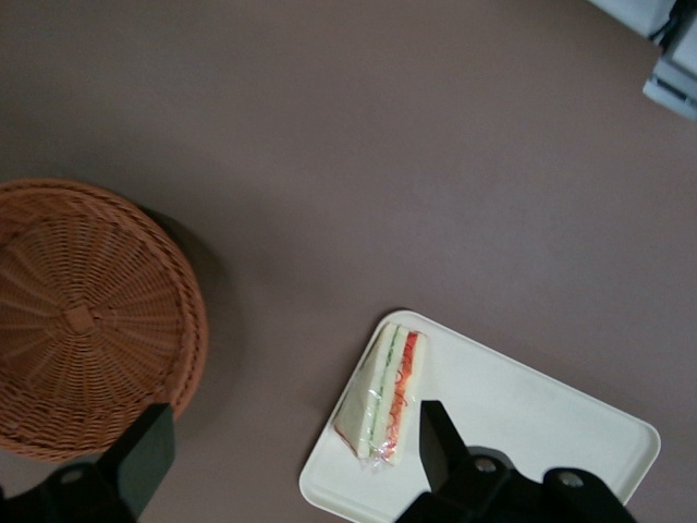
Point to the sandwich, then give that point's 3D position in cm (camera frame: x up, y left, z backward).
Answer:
(383, 398), at (-13.4, -3.3, -43.1)

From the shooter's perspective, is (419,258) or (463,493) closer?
(463,493)

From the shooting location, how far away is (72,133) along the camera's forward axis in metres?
0.44

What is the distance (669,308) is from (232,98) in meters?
0.54

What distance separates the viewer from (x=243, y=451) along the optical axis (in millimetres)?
501

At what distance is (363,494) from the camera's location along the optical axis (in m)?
0.51

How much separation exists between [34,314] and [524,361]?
550 mm

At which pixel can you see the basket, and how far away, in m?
[88,315], 0.453 m

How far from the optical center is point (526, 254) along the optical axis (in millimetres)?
468

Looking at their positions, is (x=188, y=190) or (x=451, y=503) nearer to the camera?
(x=451, y=503)

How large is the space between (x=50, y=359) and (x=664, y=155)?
0.71 m

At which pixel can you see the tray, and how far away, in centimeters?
(533, 421), 49.9 centimeters

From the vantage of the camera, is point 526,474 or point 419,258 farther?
point 526,474

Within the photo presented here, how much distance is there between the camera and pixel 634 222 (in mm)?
464

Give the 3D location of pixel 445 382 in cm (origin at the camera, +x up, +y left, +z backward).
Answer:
(-13.4, -11.0, -49.0)

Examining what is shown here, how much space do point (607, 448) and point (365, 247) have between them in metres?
0.38

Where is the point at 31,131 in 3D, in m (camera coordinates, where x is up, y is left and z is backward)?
(0.142, 0.334, -0.438)

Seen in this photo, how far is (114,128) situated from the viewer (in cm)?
43.9

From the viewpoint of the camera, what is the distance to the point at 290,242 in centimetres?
46.2

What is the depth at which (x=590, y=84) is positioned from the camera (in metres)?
0.44
